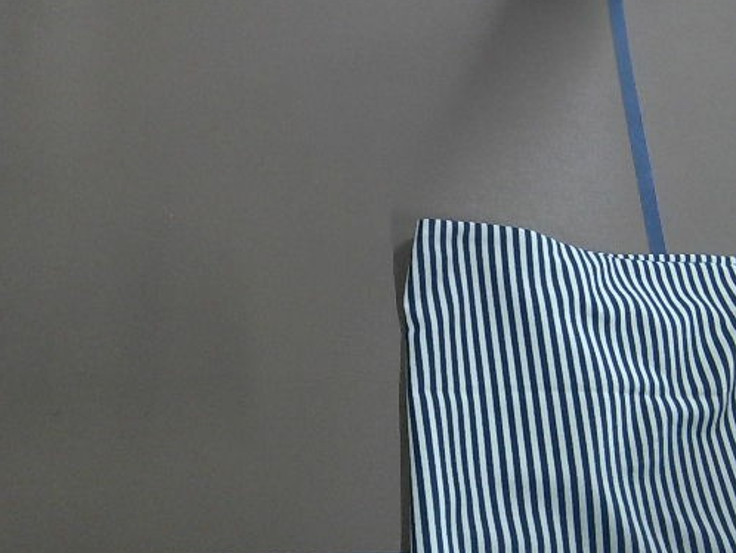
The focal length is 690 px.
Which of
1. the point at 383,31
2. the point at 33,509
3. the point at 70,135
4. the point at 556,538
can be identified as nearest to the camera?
the point at 33,509

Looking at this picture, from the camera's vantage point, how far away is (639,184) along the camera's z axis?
39.1 cm

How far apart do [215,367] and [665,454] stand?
0.223 m

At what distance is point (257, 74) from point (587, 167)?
7.57 inches

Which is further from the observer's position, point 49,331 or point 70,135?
point 70,135

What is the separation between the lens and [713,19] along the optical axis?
442 millimetres

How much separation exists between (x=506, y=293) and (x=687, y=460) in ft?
0.395

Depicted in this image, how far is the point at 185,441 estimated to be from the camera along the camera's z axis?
1.014ft

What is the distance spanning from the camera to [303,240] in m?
0.351

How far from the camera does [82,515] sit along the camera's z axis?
0.293 metres

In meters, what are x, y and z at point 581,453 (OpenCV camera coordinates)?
(0.102, 0.085, 0.328)

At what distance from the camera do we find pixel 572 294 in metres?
0.354

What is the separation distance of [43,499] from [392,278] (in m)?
0.186

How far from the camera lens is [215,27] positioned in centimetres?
38.8

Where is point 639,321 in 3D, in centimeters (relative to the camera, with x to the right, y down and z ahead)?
(14.1, 2.3, 35.6)

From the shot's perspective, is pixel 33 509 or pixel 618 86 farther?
pixel 618 86

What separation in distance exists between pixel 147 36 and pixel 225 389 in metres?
0.202

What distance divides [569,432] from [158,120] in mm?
262

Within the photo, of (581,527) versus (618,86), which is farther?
(618,86)

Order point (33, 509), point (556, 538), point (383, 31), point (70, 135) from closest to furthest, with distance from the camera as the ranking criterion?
point (33, 509) → point (556, 538) → point (70, 135) → point (383, 31)

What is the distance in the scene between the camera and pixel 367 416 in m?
0.324

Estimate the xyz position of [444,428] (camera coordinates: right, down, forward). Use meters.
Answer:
(0.036, 0.072, 0.325)

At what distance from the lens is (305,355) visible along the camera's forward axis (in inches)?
12.98
